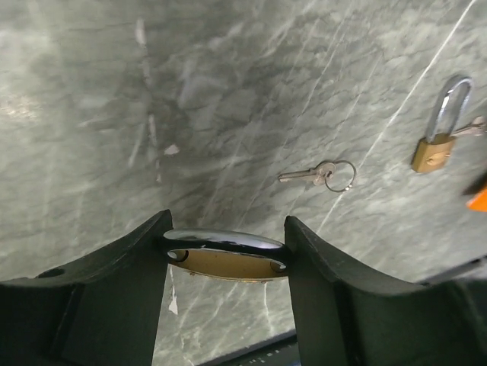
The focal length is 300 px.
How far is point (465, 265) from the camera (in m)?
0.45
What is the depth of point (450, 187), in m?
0.29
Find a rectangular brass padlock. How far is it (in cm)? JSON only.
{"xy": [431, 155], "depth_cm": 23.0}
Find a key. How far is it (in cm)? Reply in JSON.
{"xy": [325, 169], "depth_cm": 20.8}
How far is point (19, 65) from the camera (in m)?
0.11
